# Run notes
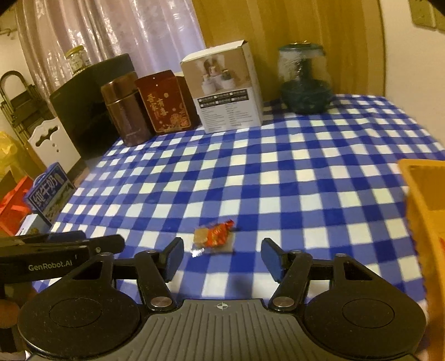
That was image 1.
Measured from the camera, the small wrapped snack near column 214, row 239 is 226 millimeters away.
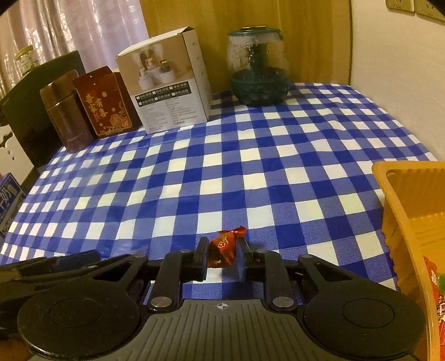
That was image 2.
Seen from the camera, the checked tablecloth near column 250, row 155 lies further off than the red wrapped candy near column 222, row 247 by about 152 millimeters.
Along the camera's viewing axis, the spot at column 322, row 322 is 45 millimeters out.
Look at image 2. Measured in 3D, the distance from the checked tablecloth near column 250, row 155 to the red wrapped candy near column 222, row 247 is 180 millimeters.
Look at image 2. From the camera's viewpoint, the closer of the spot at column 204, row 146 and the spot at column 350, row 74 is the spot at column 204, row 146.
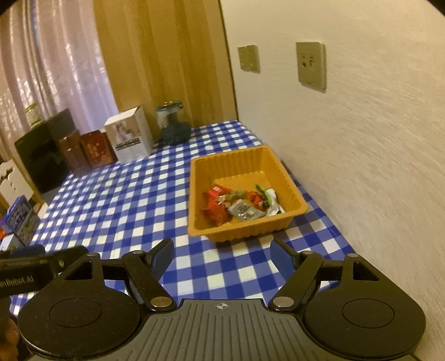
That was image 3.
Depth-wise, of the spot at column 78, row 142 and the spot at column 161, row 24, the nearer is the spot at column 161, row 24.
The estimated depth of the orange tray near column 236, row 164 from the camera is 548 millimeters.
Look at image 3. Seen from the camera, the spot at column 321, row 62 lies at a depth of 263 millimeters.
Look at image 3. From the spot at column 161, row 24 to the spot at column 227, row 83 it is 384 millimeters.
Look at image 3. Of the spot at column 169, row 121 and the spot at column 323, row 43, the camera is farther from the spot at column 169, row 121.
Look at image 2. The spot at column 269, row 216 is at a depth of 213 millimeters.
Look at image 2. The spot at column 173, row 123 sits 381 millimeters from the camera.
